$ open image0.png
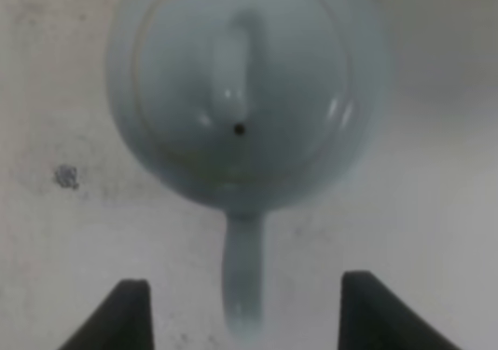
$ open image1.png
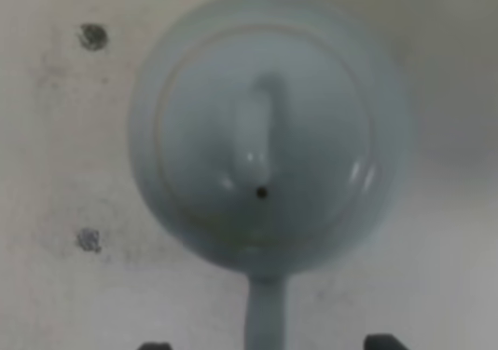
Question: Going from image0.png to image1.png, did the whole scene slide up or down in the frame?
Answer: down

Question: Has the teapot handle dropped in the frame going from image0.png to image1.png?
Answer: yes

